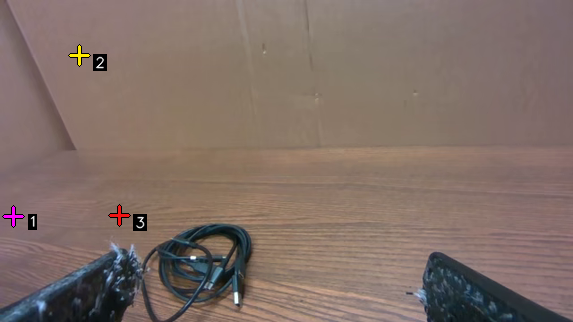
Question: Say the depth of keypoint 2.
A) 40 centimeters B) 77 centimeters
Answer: B) 77 centimeters

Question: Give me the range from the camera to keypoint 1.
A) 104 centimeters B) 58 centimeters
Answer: B) 58 centimeters

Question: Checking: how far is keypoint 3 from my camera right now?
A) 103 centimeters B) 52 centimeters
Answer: B) 52 centimeters

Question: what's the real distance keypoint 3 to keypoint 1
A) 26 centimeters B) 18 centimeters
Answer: A) 26 centimeters

